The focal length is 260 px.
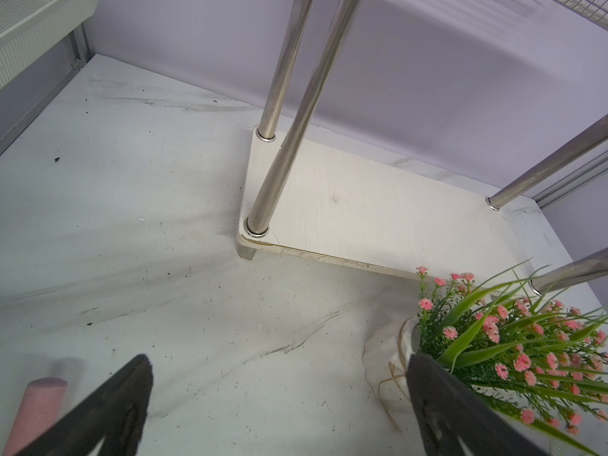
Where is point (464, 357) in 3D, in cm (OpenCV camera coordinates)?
(13.6, 10.3, 23.2)

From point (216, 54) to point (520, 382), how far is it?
61.0 cm

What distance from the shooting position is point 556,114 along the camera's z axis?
0.603 metres

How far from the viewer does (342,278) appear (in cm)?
38.8

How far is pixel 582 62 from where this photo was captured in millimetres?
518

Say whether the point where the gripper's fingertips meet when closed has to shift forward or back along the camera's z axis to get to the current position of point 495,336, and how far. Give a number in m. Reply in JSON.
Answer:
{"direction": "forward", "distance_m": 0.123}

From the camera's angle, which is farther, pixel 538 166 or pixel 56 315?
pixel 538 166

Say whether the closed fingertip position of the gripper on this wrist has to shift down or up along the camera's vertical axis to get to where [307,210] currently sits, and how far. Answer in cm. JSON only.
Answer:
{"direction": "up", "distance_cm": 7.1}

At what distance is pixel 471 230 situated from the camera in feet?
1.509

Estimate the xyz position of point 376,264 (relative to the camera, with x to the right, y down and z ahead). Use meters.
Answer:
(0.091, 0.044, 0.339)

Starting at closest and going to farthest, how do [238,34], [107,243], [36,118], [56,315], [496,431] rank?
[496,431] → [56,315] → [107,243] → [36,118] → [238,34]

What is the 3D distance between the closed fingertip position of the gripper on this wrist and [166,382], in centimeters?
21.8

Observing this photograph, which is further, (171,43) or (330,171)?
(171,43)

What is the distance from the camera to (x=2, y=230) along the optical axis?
0.252 metres

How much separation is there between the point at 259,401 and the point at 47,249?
0.278m

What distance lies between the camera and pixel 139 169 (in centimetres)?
35.1

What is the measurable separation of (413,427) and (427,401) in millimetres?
294

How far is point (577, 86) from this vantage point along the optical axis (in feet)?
1.821

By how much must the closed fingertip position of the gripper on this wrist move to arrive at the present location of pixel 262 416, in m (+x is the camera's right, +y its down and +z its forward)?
(-0.037, 0.131, 0.167)

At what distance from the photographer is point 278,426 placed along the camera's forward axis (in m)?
0.263

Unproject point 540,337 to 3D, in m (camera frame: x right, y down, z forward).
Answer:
(0.193, 0.084, 0.228)

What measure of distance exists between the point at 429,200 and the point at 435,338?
272 mm

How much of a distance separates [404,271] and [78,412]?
0.348 m

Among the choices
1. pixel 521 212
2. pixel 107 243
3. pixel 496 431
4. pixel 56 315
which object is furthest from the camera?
pixel 521 212

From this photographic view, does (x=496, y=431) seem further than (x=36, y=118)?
No

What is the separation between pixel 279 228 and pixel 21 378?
268 millimetres

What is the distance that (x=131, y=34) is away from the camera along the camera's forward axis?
44.7 cm
